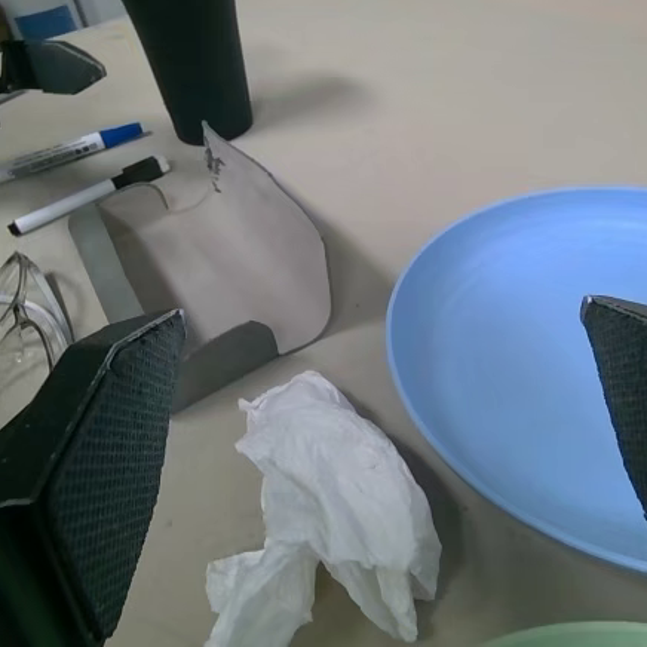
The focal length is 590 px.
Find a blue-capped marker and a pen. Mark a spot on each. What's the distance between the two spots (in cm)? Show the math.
Blue-capped marker: at (33, 163), depth ≈ 43.8 cm
Pen: at (152, 168), depth ≈ 40.3 cm
Gap across the image ≈ 10.1 cm
Depth gap = 43.8 − 40.3 = 3.5 cm
Straight-line distance = √(gap across the image² + depth gap²) = √(10.1² + 3.5²) = 10.7 cm
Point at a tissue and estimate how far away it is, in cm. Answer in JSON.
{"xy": [346, 506], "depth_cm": 17.3}
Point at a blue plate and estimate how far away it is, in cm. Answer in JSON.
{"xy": [488, 346], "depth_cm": 25.0}
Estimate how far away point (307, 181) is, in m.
0.384
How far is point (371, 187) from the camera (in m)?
0.368
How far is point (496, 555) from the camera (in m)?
0.187
